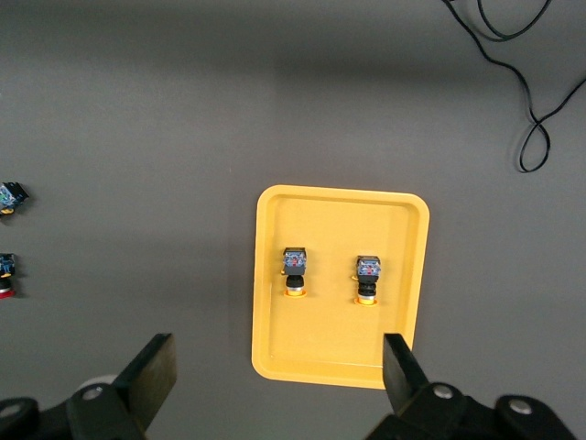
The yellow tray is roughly 266 mm across.
